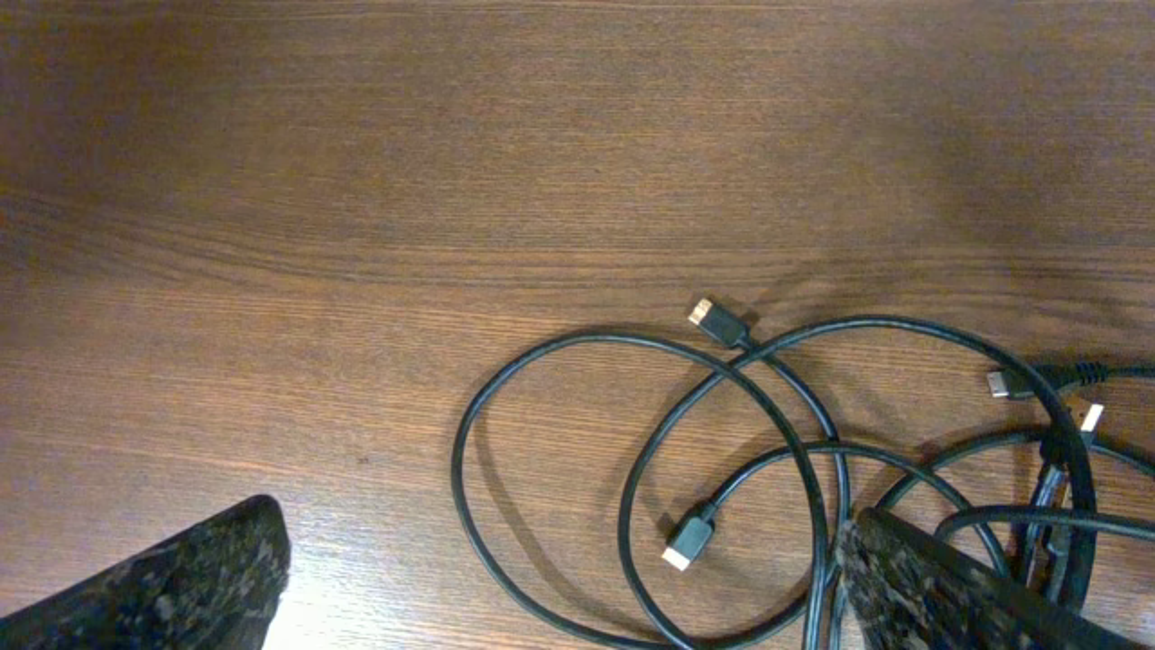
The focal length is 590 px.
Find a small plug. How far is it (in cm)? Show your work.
Location: (711, 316)
Edges: (696, 308), (748, 343)
Span in the image = sqrt((748 - 696)**2 + (343 - 308)**2) = 63 px
True span ~ 3.0 cm
Depth = focal length * true span / span in the image = 590 * 3.0 / 63 = 28.1 cm
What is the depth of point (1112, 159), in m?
0.275
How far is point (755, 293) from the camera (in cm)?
29.2
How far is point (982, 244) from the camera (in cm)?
27.9
